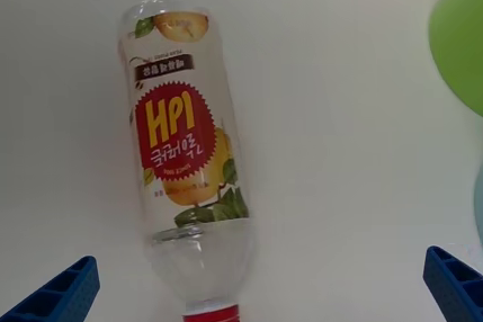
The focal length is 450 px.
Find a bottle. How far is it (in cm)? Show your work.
Position in the image: (193, 193)
Edges: (140, 182), (240, 169)
Size in pixels = √((240 − 140)² + (182 − 169)²) = 101 px
Physical size ≈ 5.9 cm
Depth = focal length × physical size ÷ size in pixels = 450 × 5.9 ÷ 101 = 26.3 cm
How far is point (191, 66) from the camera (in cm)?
26.6
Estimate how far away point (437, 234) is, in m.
0.353
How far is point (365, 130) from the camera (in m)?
0.364
